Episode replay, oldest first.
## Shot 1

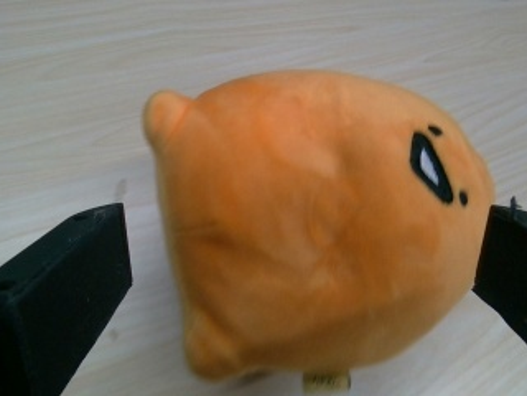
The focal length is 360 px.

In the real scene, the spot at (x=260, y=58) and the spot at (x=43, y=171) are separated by 7.0 inches, point to point.
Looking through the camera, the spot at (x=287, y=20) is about 12.5 inches away.
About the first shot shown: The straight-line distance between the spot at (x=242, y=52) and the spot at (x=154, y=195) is 5.7 inches.
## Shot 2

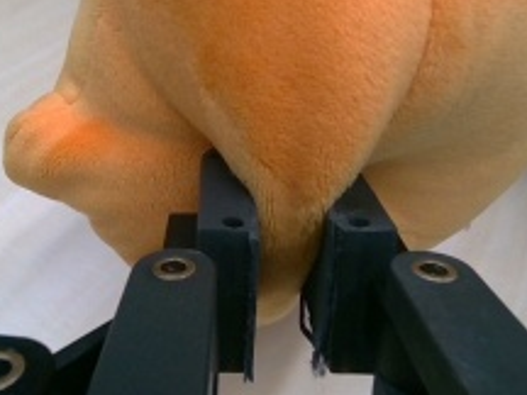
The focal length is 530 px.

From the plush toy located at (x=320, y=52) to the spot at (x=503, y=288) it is 8.3 inches.
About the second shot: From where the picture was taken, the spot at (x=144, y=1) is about 3.1 inches away.
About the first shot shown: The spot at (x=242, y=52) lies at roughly 11.4 inches from the camera.
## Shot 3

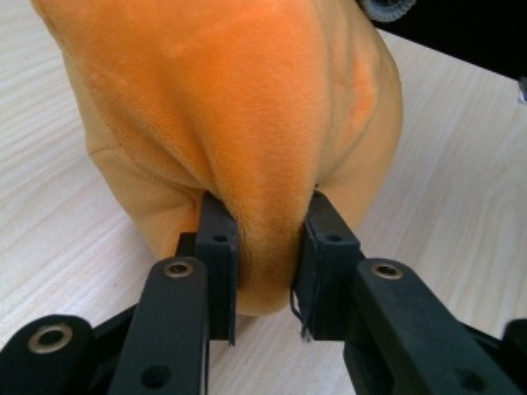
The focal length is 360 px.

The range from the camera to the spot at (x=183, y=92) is 3.0 inches.
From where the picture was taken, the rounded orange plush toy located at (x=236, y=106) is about 3.0 inches away.
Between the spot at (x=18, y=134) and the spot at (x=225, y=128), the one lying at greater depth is the spot at (x=18, y=134).
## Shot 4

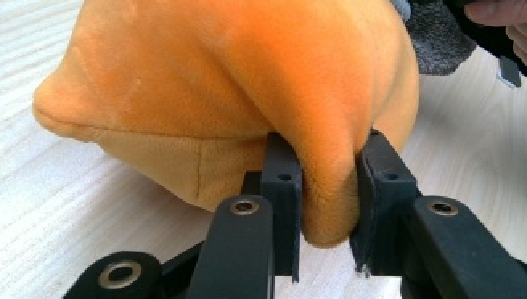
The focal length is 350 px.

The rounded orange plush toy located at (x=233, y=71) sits 3.3 inches from the camera.
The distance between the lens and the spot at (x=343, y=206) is 3.4 inches.
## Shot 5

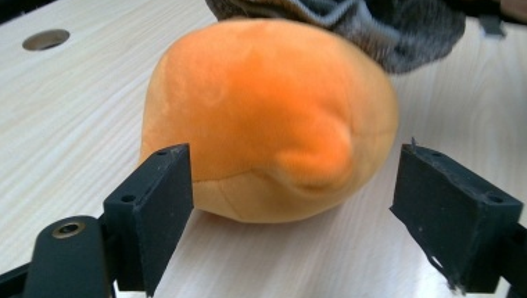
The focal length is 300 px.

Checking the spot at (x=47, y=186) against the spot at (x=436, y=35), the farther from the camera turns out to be the spot at (x=47, y=186).
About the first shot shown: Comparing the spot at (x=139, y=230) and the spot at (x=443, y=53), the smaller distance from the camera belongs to the spot at (x=139, y=230).
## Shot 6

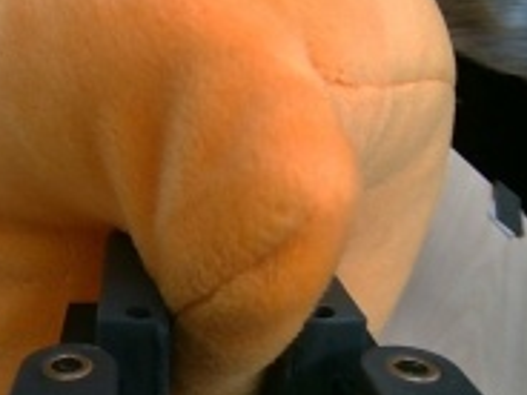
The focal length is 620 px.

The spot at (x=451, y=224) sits 14.7 inches from the camera.
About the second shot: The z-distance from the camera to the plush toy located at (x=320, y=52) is 3.0 inches.
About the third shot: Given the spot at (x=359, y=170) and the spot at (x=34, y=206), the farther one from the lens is the spot at (x=34, y=206).
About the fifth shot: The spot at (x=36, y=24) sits 15.0 inches from the camera.
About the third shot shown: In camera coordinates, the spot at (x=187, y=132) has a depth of 3.2 inches.
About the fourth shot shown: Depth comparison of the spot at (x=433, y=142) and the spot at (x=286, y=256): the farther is the spot at (x=433, y=142).
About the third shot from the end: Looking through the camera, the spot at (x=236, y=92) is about 3.5 inches away.
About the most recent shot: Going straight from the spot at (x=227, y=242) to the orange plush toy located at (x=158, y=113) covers 0.7 inches.
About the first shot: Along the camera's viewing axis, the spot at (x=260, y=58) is 11.3 inches out.
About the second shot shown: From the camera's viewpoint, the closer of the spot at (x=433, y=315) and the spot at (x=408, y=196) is the spot at (x=433, y=315).
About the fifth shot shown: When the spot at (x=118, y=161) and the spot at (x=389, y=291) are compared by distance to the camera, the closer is the spot at (x=389, y=291).
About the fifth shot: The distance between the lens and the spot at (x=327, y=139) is 4.7 inches.
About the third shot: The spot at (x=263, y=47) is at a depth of 2.9 inches.
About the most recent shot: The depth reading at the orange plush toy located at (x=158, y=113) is 3.0 inches.
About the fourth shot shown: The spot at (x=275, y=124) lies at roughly 3.5 inches from the camera.
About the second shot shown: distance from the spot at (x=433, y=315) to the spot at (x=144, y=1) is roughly 2.4 inches
